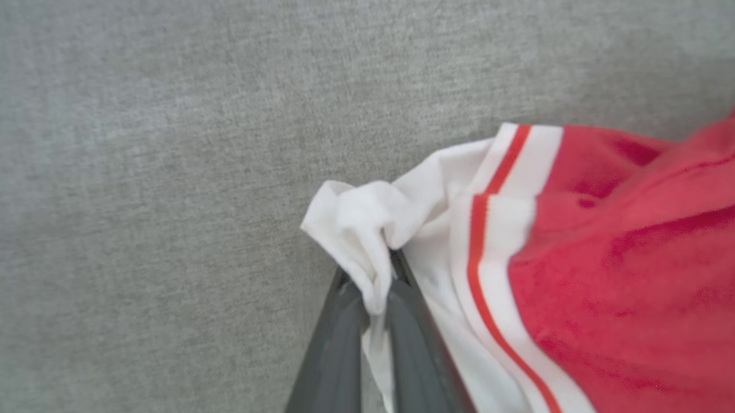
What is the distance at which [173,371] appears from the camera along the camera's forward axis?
0.319 ft

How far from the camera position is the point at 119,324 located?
96 mm

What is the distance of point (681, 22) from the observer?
3.87 inches

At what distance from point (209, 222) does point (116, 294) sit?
38 mm

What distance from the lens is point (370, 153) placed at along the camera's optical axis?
0.095 metres

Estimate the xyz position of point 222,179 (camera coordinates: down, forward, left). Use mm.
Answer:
(-8, 95, 43)

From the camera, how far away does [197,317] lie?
9.6 centimetres

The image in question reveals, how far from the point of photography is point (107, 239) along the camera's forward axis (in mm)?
95

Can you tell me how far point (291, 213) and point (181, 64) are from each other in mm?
55

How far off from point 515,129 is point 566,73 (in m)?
0.025

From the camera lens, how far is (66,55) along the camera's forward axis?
3.67 inches

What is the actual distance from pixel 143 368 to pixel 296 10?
0.397 ft

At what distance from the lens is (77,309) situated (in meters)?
0.096

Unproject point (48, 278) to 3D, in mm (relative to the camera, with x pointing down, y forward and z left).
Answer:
(22, 95, 99)

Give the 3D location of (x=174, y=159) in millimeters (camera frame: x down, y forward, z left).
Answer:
(-14, 94, 57)

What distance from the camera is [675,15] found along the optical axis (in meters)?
0.098

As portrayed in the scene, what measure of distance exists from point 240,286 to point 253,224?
0.020m

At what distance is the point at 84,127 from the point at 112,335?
6.5 centimetres
